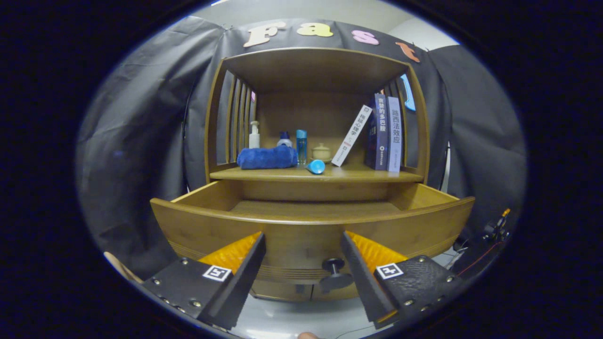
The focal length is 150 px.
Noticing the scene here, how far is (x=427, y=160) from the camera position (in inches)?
11.43

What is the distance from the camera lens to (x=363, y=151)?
619mm

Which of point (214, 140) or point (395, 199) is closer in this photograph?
point (214, 140)

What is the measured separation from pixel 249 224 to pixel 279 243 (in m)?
0.04

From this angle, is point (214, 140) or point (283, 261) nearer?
point (283, 261)

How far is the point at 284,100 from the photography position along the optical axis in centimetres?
59.8

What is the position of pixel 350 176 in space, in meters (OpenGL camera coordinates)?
(0.097, -0.003, -0.321)

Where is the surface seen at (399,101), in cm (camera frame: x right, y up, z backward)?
(30.0, 27.1, -37.1)

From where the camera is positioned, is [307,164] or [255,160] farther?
[307,164]

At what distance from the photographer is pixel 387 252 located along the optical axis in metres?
0.09

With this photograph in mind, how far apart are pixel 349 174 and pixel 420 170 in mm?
198

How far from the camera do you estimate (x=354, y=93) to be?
566mm

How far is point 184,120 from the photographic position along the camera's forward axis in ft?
1.75

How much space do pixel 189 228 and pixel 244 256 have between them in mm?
130

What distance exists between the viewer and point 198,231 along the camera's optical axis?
0.511 feet

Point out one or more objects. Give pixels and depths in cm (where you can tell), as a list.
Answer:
- small lidded jar (321,151): 54.1 cm
- drawer (302,221): 15.1 cm
- leaning white book (351,136): 45.9 cm
- dark knob (333,266)
- countertop (315,175): 32.4 cm
- blue tube (302,146): 55.9 cm

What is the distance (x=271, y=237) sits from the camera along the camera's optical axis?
153 millimetres

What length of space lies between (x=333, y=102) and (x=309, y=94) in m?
0.11
